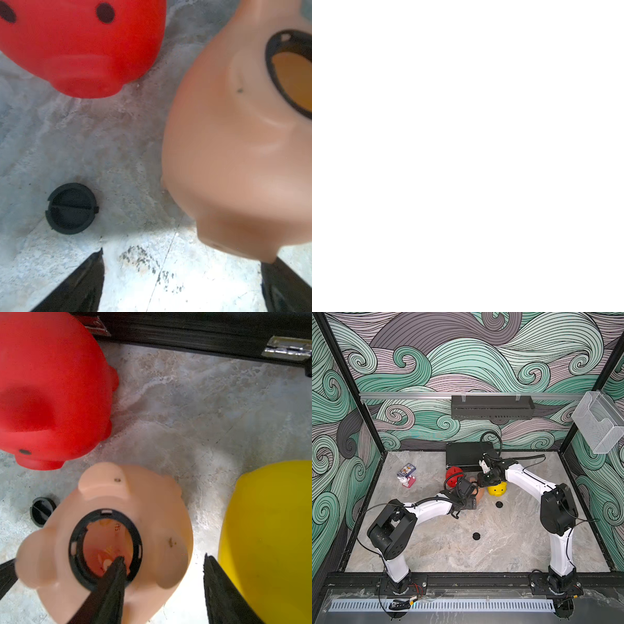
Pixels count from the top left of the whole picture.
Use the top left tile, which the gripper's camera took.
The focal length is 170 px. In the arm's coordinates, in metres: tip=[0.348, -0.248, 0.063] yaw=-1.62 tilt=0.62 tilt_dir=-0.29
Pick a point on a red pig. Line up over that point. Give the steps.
Red pig: at (70, 40)
Spot straight below the gripper: (171, 231)
Offset right in the picture ≈ -0.053 m
Offset up in the picture ≈ 0.097 m
Picture right, in the arm's axes = (cos(yaw), sin(yaw)) = (cos(-1.62), sin(-1.62)) = (-0.049, -0.999)
Picture up, in the arm's axes = (-sin(yaw), cos(yaw)) = (0.999, -0.049)
Move = offset right × picture right + offset up × picture up = -0.053 × (-0.049, -0.999) + 0.097 × (0.999, -0.049) = (0.100, 0.048) m
Goal = tip + move = (0.348, -0.248) + (0.100, 0.048) = (0.448, -0.200) m
Length of the move = √(0.100² + 0.048²) = 0.111 m
Lined up already (within 0.02 m)? 0.111 ≥ 0.02, so no
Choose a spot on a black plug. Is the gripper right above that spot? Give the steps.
Black plug: at (72, 208)
Spot straight below the gripper: (171, 231)
Offset right in the picture ≈ -0.076 m
Offset up in the picture ≈ 0.021 m
Picture right, in the arm's axes = (cos(yaw), sin(yaw)) = (cos(-1.62), sin(-1.62)) = (-0.049, -0.999)
Picture up, in the arm's axes = (-sin(yaw), cos(yaw)) = (0.999, -0.049)
Move = offset right × picture right + offset up × picture up = -0.076 × (-0.049, -0.999) + 0.021 × (0.999, -0.049) = (0.025, 0.075) m
Goal = tip + move = (0.348, -0.248) + (0.025, 0.075) = (0.373, -0.173) m
Length of the move = √(0.025² + 0.075²) = 0.079 m
Lined up (within 0.02 m)? 0.079 ≥ 0.02, so no
